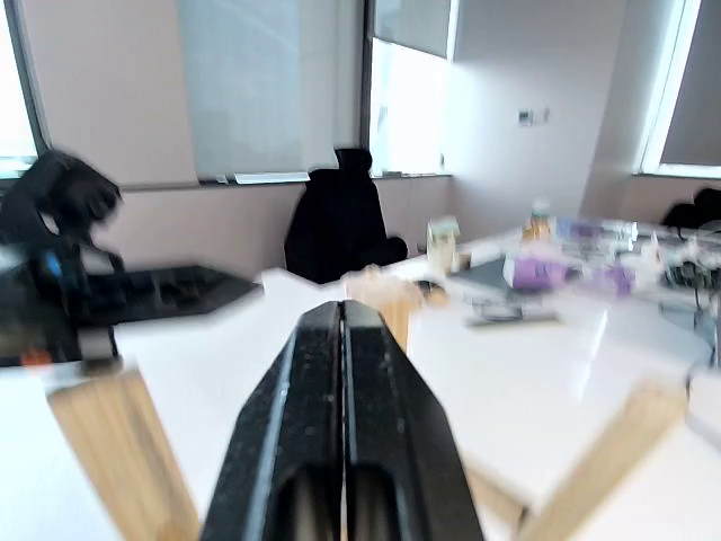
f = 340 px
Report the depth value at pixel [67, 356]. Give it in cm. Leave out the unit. 17.5
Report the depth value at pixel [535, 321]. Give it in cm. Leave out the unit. 72.0
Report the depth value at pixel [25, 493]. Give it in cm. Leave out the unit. 34.3
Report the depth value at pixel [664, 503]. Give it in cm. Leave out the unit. 34.4
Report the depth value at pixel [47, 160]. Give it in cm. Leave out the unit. 18.0
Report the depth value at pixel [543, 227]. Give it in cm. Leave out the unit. 94.9
